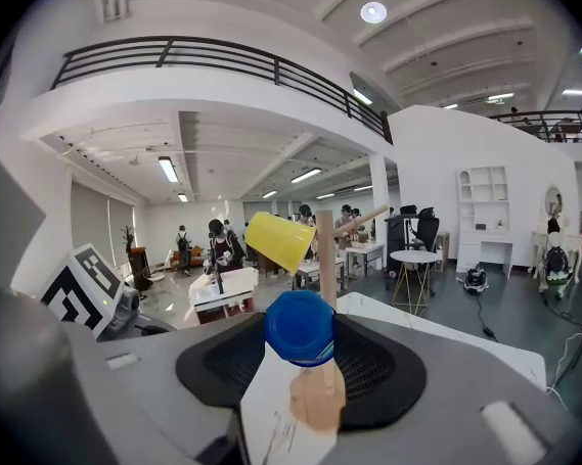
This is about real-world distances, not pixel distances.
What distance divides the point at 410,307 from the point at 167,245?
22.375ft

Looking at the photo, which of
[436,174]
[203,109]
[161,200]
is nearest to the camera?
[203,109]

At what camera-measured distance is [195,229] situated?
5.298 m

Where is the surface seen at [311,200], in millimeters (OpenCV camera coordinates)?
(756, -1186, 5665)

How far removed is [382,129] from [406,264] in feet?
11.665

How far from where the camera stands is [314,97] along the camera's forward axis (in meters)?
2.077

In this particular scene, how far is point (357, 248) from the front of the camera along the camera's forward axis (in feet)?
8.940

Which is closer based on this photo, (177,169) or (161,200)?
(177,169)

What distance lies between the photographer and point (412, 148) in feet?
8.716

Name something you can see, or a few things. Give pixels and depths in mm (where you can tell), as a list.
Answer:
- blue cup [300, 329]
- post [325, 246]: 184 mm

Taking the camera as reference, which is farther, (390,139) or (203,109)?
(390,139)

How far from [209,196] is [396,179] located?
21.401 ft

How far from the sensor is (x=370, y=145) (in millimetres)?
2492

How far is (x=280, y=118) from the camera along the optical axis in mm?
1635

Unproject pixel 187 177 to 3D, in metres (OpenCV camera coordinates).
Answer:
(-2.342, -1.253, 3.071)

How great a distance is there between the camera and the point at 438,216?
240.8 centimetres

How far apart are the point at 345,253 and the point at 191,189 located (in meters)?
4.435

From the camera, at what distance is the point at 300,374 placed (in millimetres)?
260
